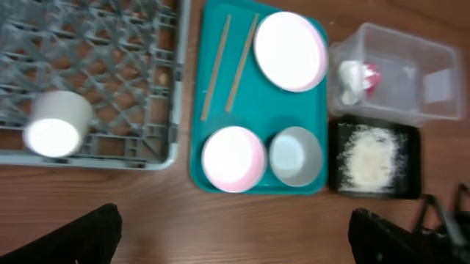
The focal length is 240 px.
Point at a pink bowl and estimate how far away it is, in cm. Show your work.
Pixel: (233, 151)
Edge pixels: (234, 126), (234, 192)
Apparent span = 192 − 126 = 66 px
Actual span ≈ 12.1 cm
Distance from the camera = focal length × actual span ÷ apparent span = 240 × 12.1 ÷ 66 = 44.0 cm
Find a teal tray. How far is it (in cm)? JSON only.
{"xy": [269, 109], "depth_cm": 52.3}
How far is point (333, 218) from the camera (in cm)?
55.2
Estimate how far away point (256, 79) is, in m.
0.520
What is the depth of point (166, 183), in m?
0.442
